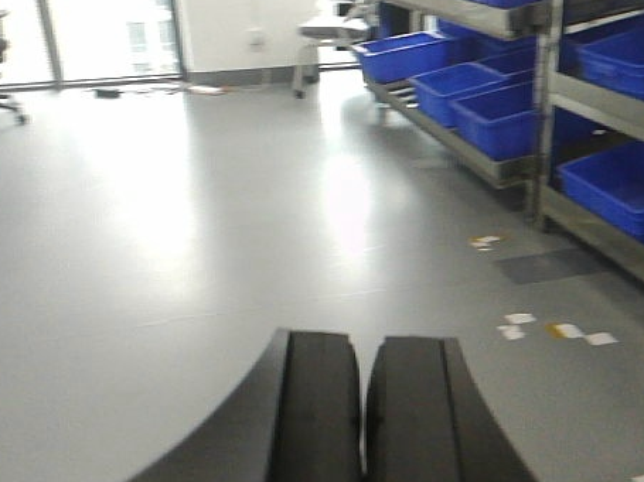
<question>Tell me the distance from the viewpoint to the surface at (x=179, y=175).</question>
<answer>The distance between the lens and the surface at (x=179, y=175) is 3.16 m.</answer>
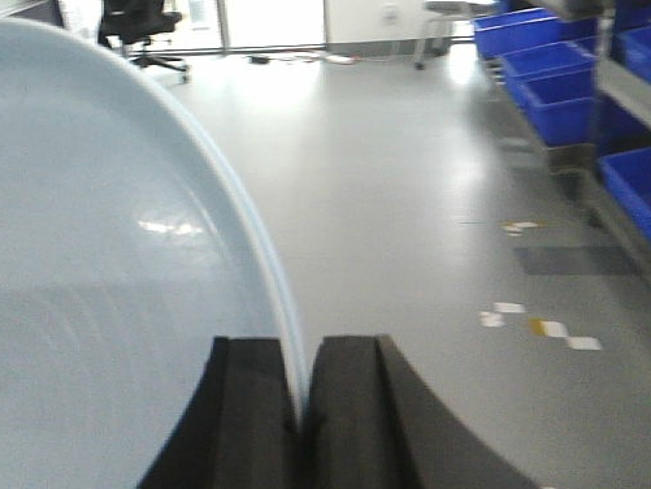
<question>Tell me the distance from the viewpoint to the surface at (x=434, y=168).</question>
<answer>The distance between the lens and the surface at (x=434, y=168) is 2.81 m.</answer>
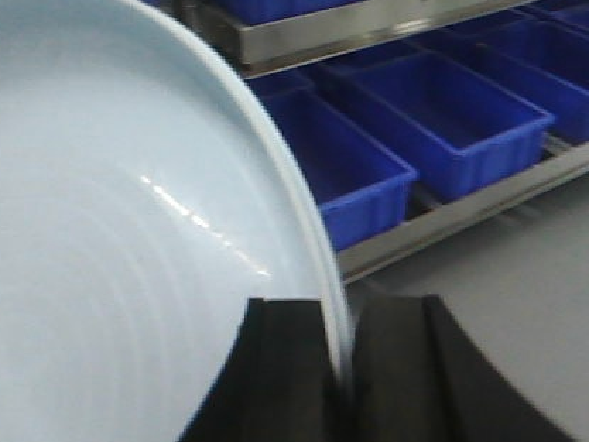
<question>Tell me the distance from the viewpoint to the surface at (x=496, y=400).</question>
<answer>The distance between the lens and the surface at (x=496, y=400) is 0.09 m.</answer>
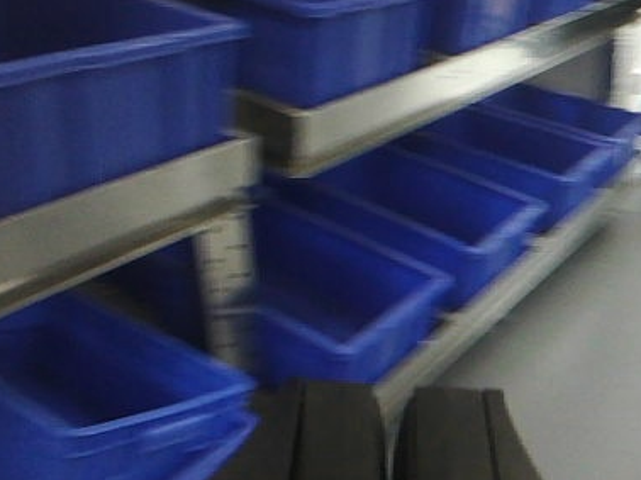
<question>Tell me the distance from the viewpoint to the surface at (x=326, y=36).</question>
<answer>The distance between the lens and the surface at (x=326, y=36) is 1.26 m.</answer>
